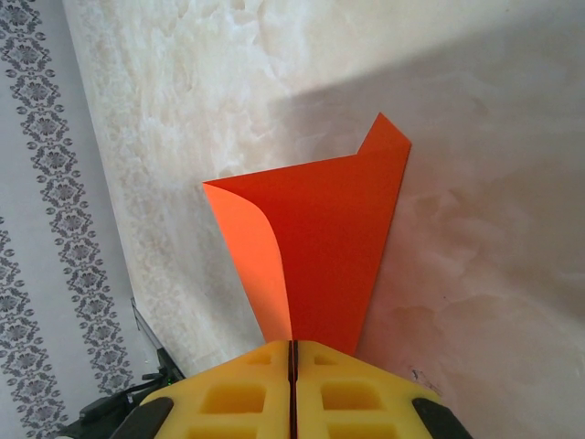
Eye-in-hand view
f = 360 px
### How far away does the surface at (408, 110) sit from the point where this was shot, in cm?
11.4

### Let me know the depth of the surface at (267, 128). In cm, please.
18.1

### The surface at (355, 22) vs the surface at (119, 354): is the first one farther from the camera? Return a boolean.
false

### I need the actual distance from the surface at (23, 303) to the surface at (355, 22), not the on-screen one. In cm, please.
77.0

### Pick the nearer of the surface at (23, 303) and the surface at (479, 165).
surface at (479, 165)

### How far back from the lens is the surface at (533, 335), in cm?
9.8

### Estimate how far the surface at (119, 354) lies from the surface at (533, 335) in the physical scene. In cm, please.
83.3

